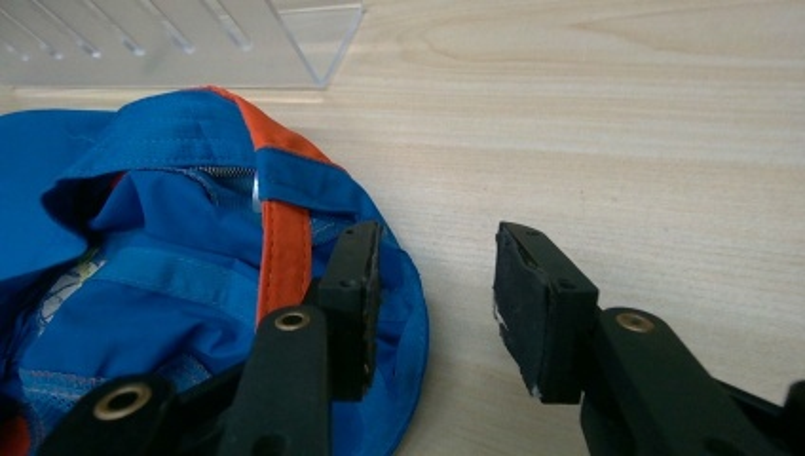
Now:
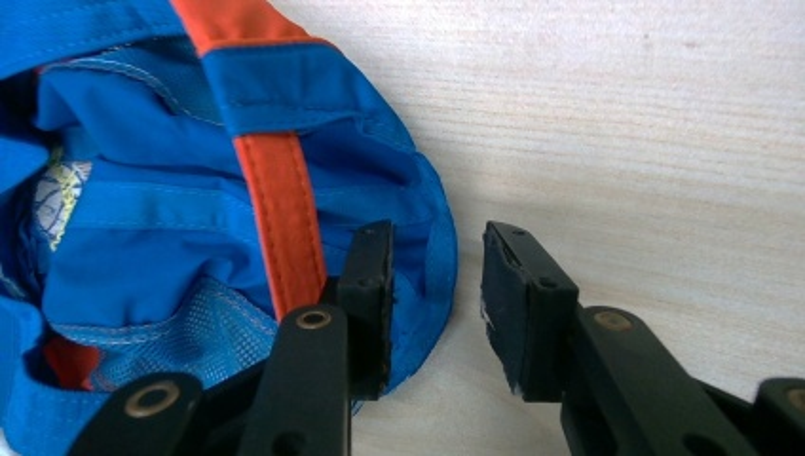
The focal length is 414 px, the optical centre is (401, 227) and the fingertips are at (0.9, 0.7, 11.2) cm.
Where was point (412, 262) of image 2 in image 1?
[386, 353]
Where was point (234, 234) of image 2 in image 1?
[230, 311]
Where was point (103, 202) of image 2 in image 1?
[130, 261]
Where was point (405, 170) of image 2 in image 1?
[389, 275]
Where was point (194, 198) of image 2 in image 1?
[207, 272]
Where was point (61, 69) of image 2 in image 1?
[143, 170]
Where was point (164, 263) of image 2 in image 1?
[157, 325]
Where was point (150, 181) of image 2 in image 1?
[177, 251]
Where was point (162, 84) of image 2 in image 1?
[213, 189]
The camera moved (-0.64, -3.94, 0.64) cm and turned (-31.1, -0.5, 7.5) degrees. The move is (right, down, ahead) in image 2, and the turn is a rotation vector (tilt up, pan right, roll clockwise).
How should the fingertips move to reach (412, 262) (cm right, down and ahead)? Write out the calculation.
Same point in image 1: (386, 353)
Lens distortion: small
With the camera's turn undone = (386, 353) rotated by (31.1, 0.5, -7.5) degrees = (391, 124)
Shift in y = 124 - 262 = -138 px
Pixels from centre = 124 - 227 = -103 px
Depth = (focal length * move down - pixels from centre * move ahead) / shift = (414 * (-3.94) - (-103) * 0.64) / (-138) = (-1631.16 - (-65.92)) / (-138) = -1565.24 / (-138) = 11.3 cm
Right of the camera = (x - centre x) * depth / focal length = (412 - 401) * 11.3 / 414 = 0.3 cm
Down from the camera = (y - centre y) * depth / focal length = (262 - 227) * 11.3 / 414 = 1.0 cm
From the fingertips = (right, down, depth) - fingertips = (0.3, 1.0, 11.3) - (0.9, 0.7, 11.2) = (-0.6, 0.3, 0.1) cm
Would the fingertips close on that exact spot? yes
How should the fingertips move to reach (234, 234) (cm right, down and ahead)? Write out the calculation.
Same point in image 1: (230, 311)
Lens distortion: small
With the camera's turn undone = (230, 311) rotated by (31.1, 0.5, -7.5) degrees = (227, 103)
Shift in y = 103 - 234 = -131 px
Pixels from centre = 103 - 227 = -124 px
Depth = (focal length * move down - pixels from centre * move ahead) / shift = (414 * (-3.94) - (-124) * 0.64) / (-131) = (-1631.16 - (-79.36)) / (-131) = -1551.8 / (-131) = 11.8 cm
Right of the camera = (x - centre x) * depth / focal length = (234 - 401) * 11.8 / 414 = -4.8 cm
Down from the camera = (y - centre y) * depth / focal length = (234 - 227) * 11.8 / 414 = 0.2 cm
From the fingertips = (right, down, depth) - fingertips = (-4.8, 0.2, 11.8) - (0.9, 0.7, 11.2) = (-5.7, -0.5, 0.6) cm
Would the fingertips close on that exact spot? no
